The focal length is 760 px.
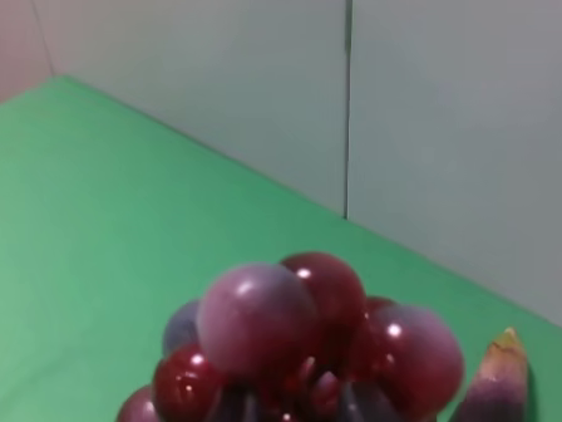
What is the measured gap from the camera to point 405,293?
56.7cm

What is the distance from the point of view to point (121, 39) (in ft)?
2.31

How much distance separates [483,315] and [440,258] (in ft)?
0.18

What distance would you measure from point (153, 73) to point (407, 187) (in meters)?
0.27

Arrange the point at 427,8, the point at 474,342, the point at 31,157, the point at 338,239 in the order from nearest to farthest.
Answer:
the point at 427,8, the point at 474,342, the point at 338,239, the point at 31,157

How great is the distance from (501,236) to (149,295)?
10.15 inches

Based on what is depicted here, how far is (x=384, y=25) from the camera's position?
1.626ft

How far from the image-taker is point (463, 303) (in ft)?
1.83

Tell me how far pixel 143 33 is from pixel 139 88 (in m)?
0.07

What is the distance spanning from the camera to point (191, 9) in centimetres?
61.5

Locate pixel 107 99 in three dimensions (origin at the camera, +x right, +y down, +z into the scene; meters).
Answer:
(-0.177, -0.113, 0.780)

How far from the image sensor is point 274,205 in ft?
2.13

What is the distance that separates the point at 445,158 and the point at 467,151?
19mm

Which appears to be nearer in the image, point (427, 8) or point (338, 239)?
point (427, 8)

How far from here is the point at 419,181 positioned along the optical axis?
0.55m

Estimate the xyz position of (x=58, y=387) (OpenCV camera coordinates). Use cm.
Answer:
(-15.0, 11.9, 51.2)

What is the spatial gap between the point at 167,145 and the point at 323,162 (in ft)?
0.59

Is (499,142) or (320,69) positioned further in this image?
(320,69)

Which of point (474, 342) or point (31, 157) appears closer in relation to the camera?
point (474, 342)

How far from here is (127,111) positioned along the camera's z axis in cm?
76.2

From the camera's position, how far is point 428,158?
20.93 inches

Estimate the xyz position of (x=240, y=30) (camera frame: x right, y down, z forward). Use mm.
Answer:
(-31, -138, 590)

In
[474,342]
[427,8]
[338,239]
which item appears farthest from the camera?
[338,239]
